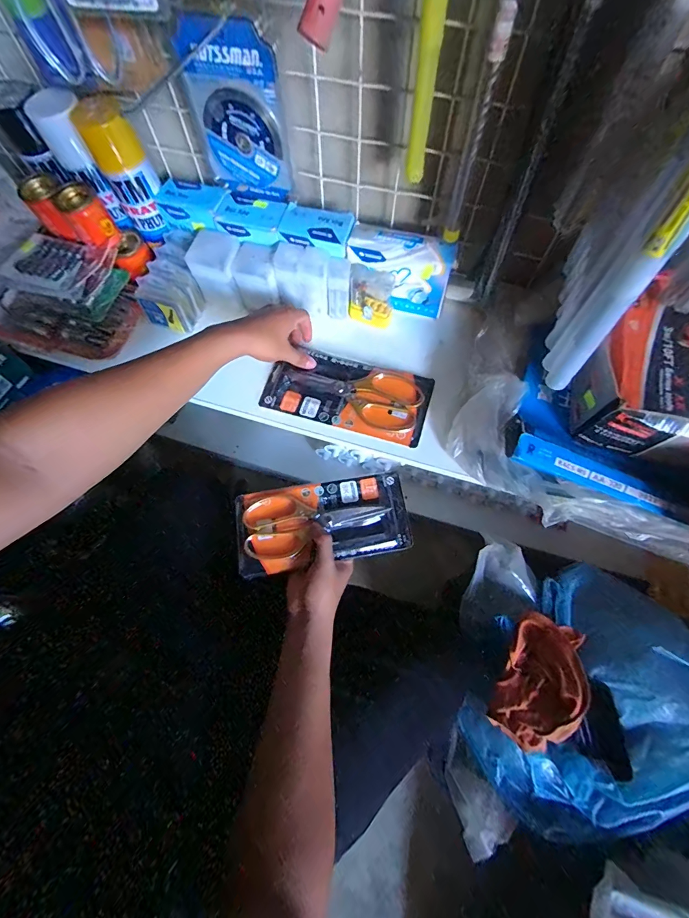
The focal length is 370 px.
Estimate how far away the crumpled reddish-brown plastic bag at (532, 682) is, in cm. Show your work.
Edges: (569, 627), (522, 750)
Real span parallel to the image plane ~ 16.0 cm
Span in the image = sqrt((569 - 522)**2 + (750 - 627)**2) = 132 px
Depth = focal length * real span / span in the image = 370 * 16.0 / 132 = 44.8 cm
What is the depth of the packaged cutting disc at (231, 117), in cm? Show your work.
Edges: (214, 15), (264, 195)
Real span parallel to the image plane ~ 22.8 cm
Span in the image = sqrt((264 - 214)**2 + (195 - 15)**2) = 187 px
Depth = focal length * real span / span in the image = 370 * 22.8 / 187 = 45.1 cm
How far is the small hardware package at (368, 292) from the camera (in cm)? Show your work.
Edges: (370, 268), (370, 326)
Real span parallel to the image plane ~ 8.5 cm
Span in the image = 326 - 268 = 58 px
Depth = focal length * real span / span in the image = 370 * 8.5 / 58 = 54.2 cm
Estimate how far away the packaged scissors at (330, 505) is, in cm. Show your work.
Edges: (237, 538), (405, 509)
Real span parallel to the image plane ~ 23.7 cm
Span in the image = sqrt((405 - 237)**2 + (538 - 509)**2) = 170 px
Depth = focal length * real span / span in the image = 370 * 23.7 / 170 = 51.6 cm
